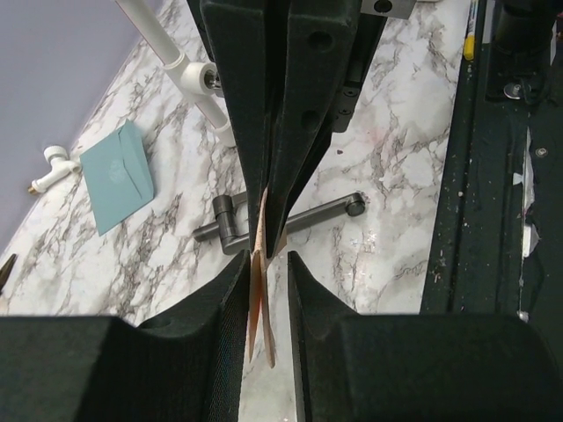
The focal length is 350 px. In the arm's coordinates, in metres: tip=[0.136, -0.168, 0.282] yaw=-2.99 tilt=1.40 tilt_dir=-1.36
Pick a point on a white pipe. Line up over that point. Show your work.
White pipe: at (139, 13)
Spot straight below the gripper: (359, 349)
Gap right in the picture ≈ -0.155 m
Gap up in the picture ≈ 0.299 m
Picture right, in the arm's axes = (cos(yaw), sin(yaw)) = (cos(-2.99), sin(-2.99)) = (-0.989, -0.151)
Picture up, in the arm's axes = (-sin(yaw), cos(yaw)) = (0.151, -0.989)
Move = gap right × picture right + gap up × picture up = -0.155 × (-0.989, -0.151) + 0.299 × (0.151, -0.989) = (0.198, -0.272) m
Target = tip + move = (0.136, -0.168) + (0.198, -0.272) = (0.334, -0.440) m
Distance to move = √(0.198² + (-0.272)²) = 0.336 m
Lined up before moving (within 0.02 m)? 0.336 ≥ 0.02, so no
